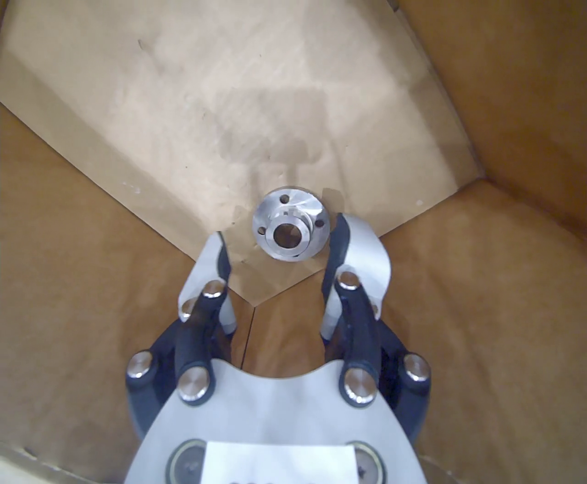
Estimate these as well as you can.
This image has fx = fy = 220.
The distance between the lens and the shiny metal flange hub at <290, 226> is 6 in.
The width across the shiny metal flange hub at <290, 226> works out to 2 in.
